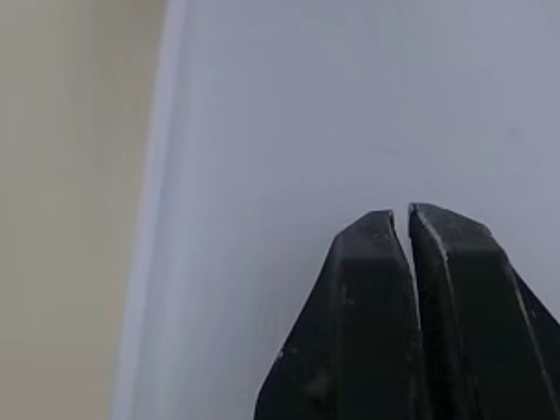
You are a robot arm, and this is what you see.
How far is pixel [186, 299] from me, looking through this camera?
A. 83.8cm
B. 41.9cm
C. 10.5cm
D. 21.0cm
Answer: C
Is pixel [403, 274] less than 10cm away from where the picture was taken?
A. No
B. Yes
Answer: B
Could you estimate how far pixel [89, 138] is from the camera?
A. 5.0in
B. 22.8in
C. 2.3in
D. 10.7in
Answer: A
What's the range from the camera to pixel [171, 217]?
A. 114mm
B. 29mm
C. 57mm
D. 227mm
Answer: A
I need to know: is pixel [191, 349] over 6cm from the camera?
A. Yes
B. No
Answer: A
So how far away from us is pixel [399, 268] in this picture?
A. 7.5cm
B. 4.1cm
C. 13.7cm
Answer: A
